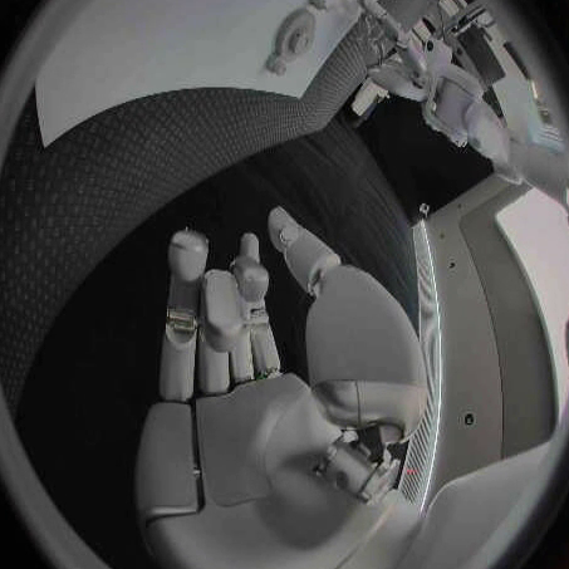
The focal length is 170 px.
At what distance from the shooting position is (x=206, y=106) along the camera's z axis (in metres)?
0.133

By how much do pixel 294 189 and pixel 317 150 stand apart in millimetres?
602

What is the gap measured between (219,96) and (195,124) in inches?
1.48

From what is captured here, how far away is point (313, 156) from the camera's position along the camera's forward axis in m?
1.298

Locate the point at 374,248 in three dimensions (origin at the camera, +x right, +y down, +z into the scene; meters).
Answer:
(0.840, -0.266, 1.440)

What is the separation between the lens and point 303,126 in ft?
1.419

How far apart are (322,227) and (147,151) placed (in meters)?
1.098

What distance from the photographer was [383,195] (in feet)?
6.275

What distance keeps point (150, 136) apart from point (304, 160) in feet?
4.386

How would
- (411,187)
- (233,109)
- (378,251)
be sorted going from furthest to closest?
(411,187) → (378,251) → (233,109)

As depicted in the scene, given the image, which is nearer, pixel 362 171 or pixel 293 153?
pixel 293 153

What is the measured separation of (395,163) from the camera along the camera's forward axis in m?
2.034

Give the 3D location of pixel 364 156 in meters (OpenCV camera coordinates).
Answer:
(1.113, -1.399, 1.932)

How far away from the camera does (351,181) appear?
1.526 metres

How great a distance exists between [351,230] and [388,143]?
1712 millimetres

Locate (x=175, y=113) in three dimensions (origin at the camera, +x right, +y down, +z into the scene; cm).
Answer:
(-10.3, -12.9, 10.9)

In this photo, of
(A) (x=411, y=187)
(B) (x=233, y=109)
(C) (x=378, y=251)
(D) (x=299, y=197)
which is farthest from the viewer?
(A) (x=411, y=187)

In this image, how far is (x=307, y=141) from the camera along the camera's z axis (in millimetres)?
1313

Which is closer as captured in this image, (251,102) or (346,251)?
(251,102)

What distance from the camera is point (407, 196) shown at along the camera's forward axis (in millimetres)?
2231

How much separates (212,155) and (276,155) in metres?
1.024

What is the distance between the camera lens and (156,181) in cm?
15.3

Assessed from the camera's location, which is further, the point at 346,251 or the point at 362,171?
the point at 362,171
